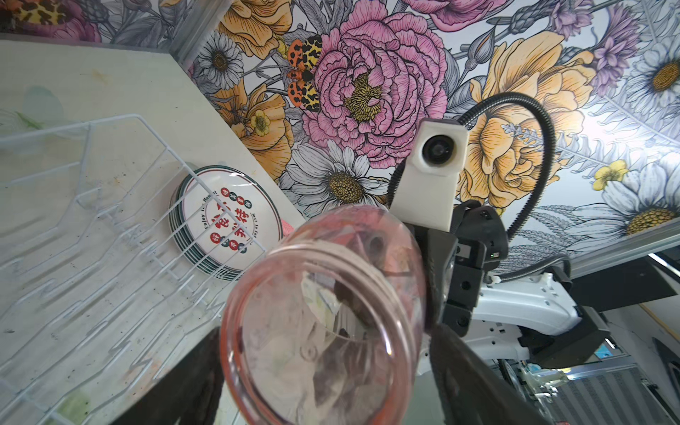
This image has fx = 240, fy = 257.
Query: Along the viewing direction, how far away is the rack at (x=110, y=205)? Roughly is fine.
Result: Approx. 13 in
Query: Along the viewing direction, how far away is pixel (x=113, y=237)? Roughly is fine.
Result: Approx. 12 in
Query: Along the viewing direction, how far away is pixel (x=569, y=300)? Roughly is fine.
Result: Approx. 13 in
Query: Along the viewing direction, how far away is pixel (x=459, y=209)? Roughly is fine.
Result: Approx. 10 in
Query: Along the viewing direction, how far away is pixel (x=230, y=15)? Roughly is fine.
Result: Approx. 22 in
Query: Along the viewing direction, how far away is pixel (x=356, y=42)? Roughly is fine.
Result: Approx. 21 in
